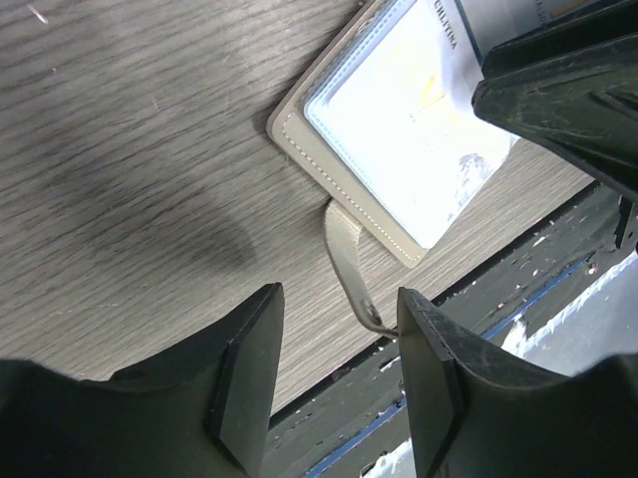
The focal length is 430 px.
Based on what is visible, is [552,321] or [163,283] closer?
[163,283]

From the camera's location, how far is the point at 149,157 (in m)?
0.119

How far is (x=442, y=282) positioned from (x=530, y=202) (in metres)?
0.070

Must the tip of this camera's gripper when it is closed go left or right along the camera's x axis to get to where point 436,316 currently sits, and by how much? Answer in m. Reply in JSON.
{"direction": "right", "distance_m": 0.024}

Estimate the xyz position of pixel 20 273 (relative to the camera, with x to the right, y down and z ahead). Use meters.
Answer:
(-0.078, 0.009, 0.117)

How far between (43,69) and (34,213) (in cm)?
3.5

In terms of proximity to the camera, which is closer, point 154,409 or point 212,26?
point 154,409

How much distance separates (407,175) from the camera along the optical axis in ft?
0.514

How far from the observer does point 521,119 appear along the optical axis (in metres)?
0.140

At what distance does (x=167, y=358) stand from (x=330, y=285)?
0.103 metres

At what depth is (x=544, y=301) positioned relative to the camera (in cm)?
30.5

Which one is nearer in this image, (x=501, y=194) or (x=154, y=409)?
(x=154, y=409)

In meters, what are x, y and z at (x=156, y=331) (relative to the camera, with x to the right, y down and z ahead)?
(-0.054, 0.031, 0.147)

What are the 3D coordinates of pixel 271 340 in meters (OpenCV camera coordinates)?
(-0.014, 0.030, 0.127)

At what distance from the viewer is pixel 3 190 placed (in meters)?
0.106

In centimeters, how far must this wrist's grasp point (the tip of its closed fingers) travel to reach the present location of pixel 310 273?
2.5

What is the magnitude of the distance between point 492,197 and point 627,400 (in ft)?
0.645

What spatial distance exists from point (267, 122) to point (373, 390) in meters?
0.169

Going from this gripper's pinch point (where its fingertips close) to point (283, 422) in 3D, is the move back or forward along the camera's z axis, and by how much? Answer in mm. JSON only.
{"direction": "forward", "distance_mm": 61}

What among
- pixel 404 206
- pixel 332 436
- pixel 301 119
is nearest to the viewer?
pixel 301 119

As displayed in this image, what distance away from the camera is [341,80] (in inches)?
4.95

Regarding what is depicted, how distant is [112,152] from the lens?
0.114 meters

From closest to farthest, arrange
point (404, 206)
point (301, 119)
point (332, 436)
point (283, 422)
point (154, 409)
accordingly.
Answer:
1. point (154, 409)
2. point (301, 119)
3. point (404, 206)
4. point (283, 422)
5. point (332, 436)

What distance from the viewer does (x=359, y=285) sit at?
16.9 centimetres

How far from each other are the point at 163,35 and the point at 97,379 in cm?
11.1

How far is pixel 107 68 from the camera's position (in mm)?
105

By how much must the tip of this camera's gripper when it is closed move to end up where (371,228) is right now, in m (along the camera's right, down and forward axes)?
(0.014, -0.023, 0.018)
